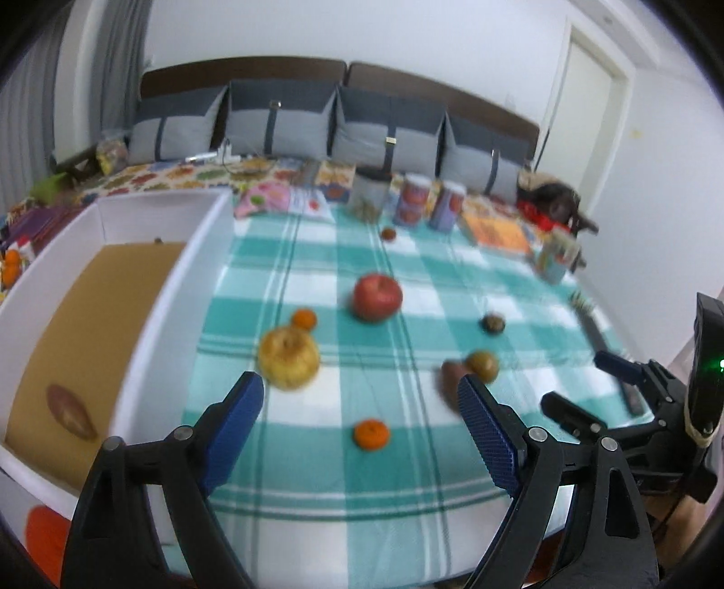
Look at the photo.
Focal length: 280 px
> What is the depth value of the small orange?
Approx. 0.342m
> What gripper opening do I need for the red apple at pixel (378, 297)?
Approx. 0.066m
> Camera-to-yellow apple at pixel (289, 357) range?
Approx. 0.261m
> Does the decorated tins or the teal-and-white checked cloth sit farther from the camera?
The decorated tins
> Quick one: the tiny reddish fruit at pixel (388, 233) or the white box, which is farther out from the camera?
The tiny reddish fruit
